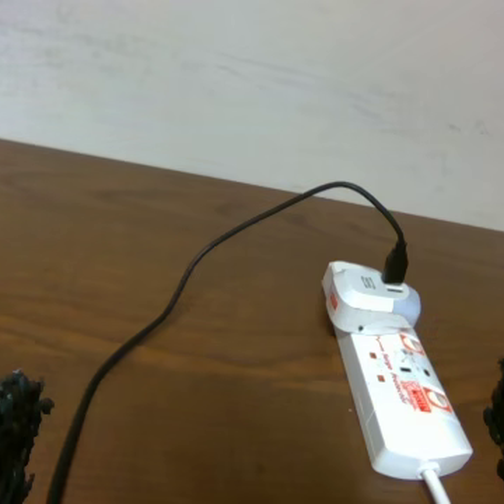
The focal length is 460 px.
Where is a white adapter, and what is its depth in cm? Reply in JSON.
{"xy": [416, 440], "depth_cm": 27.0}
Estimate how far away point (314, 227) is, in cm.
53.5
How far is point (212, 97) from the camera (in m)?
0.556
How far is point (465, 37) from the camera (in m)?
0.534
